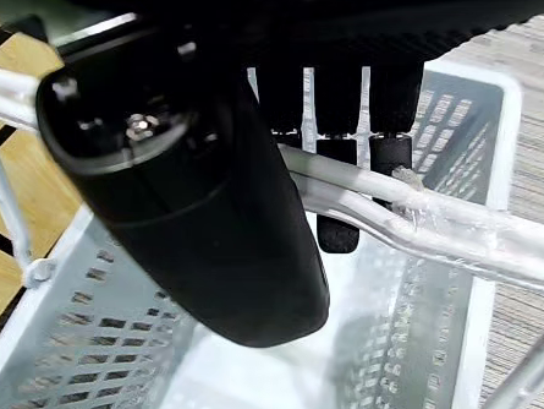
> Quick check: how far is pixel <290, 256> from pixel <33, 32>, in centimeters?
Roughly 5.8 cm.
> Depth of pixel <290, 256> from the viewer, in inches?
Somewhere near 3.1 in.
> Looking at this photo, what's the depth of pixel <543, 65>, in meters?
It's 0.834 m away.
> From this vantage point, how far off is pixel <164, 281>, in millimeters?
Pixel <164, 281> sits about 74 mm away.
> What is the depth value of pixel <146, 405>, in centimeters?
It's roughly 34.8 cm from the lens.
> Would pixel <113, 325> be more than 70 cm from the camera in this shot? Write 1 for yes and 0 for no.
0
